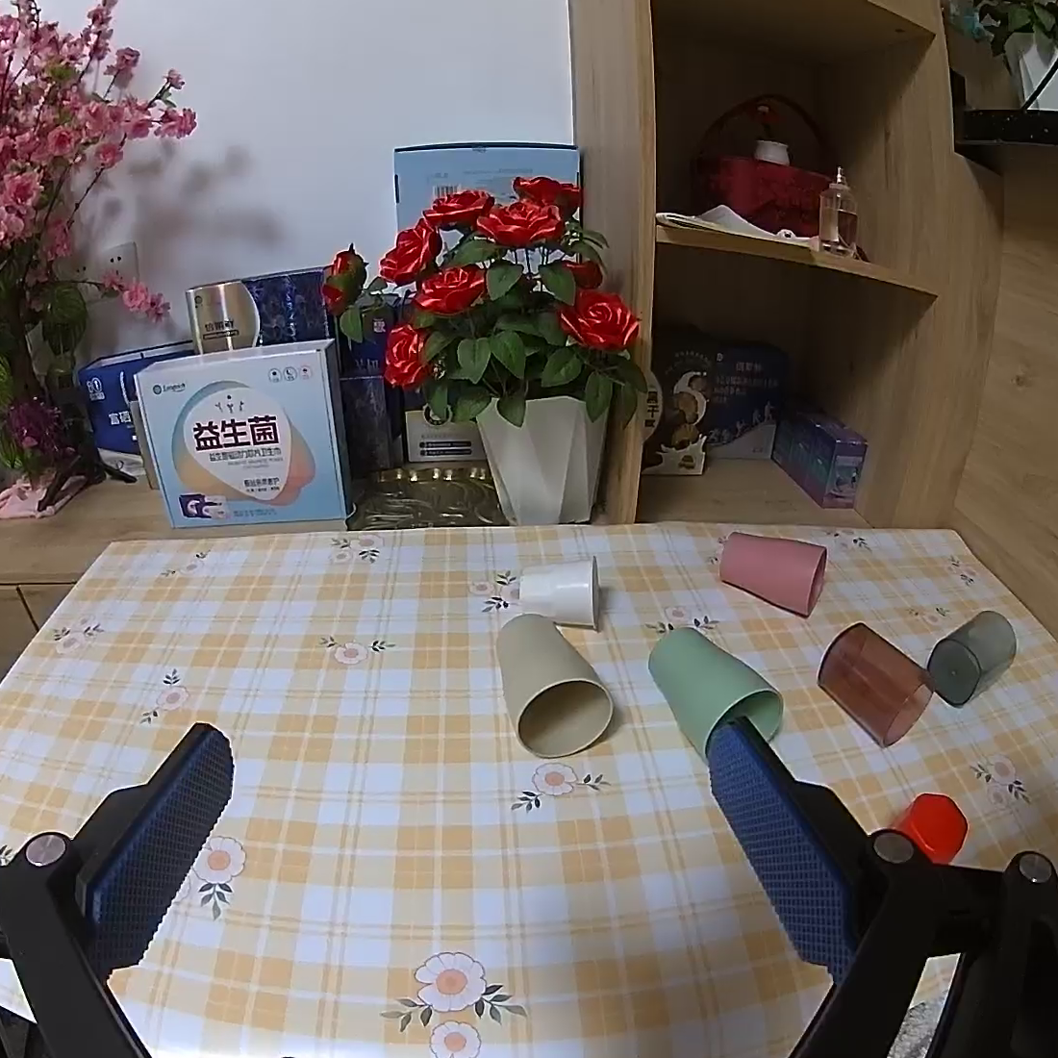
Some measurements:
Input: The gripper is over the green cup located at 703,681 and must go to the boxed product located at 243,429. Which way across the image should it move, left or right?
Output: left
Input: On the horizontal interval spanning the centers of the boxed product located at 243,429 and the red cup located at 784,572, which end, right or left, is the red cup located at 784,572 at?
Output: right
Input: Which of the green cup located at 703,681 or the boxed product located at 243,429 could the wrist camera touch with a shorter straight move?
Output: the green cup
Input: To make the beige cup located at 532,655 as far from the camera as the boxed product located at 243,429, which way would the beige cup located at 532,655 need to move, away from the camera or toward the camera?
Output: away from the camera
Input: With image rows numbered from the top starting at zero, is the row number of the boxed product located at 243,429 smaller than that of the green cup located at 703,681?
Output: yes
Input: If detections are sorted by top-left-origin y in ascending order, which comes first, the boxed product located at 243,429 or the green cup located at 703,681?
Output: the boxed product
